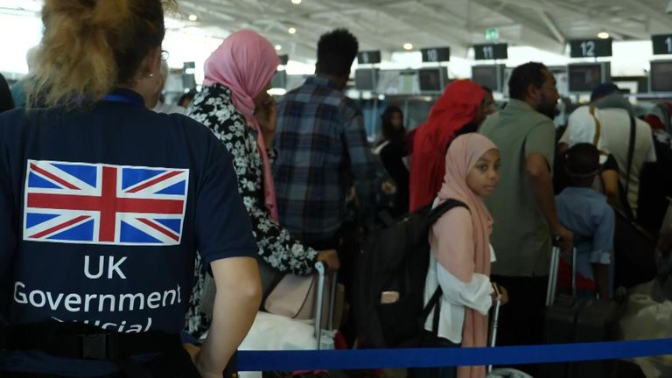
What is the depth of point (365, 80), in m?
10.72
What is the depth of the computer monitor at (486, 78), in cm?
880.5
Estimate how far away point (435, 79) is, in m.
9.93
